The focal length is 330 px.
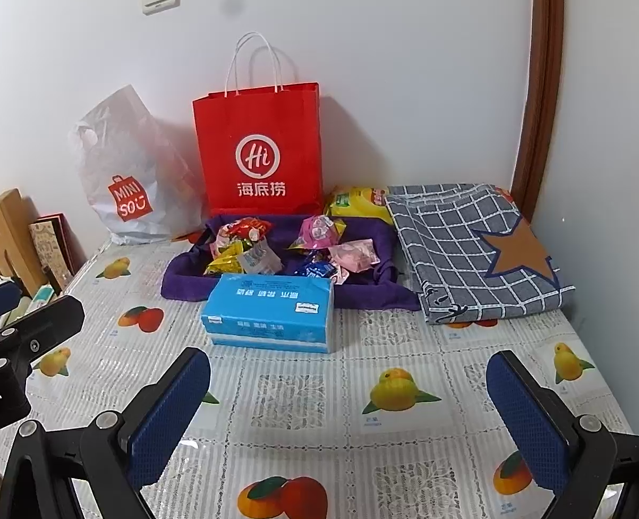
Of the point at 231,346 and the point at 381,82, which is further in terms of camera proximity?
the point at 381,82

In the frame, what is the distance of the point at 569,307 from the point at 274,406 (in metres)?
0.587

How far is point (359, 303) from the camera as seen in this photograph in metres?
0.447

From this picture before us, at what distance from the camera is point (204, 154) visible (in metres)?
0.567

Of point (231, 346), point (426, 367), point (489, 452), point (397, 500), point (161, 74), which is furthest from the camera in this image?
point (161, 74)

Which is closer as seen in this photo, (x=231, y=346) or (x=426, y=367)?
(x=426, y=367)

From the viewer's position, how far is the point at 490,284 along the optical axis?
44.5cm

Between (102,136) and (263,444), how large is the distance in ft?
1.788

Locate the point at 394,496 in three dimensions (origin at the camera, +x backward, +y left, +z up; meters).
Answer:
(-0.236, -0.063, -0.217)

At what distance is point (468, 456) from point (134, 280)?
1.866 feet

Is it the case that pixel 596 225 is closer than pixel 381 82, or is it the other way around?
pixel 596 225

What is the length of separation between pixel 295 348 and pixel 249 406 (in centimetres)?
9.3

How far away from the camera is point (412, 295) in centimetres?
44.6

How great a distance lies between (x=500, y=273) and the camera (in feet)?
1.518

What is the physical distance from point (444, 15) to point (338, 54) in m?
0.233

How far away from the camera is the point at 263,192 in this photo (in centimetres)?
60.5

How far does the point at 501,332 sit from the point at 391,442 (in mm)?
223

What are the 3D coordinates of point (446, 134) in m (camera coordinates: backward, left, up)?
(-0.627, -0.268, 0.268)

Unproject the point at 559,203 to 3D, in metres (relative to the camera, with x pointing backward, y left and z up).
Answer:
(-0.546, -0.501, 0.118)

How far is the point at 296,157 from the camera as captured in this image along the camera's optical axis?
55.7cm

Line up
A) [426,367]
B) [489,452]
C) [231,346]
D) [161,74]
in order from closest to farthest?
[489,452]
[426,367]
[231,346]
[161,74]

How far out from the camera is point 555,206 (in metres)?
0.560

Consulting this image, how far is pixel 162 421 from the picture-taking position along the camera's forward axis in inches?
2.97
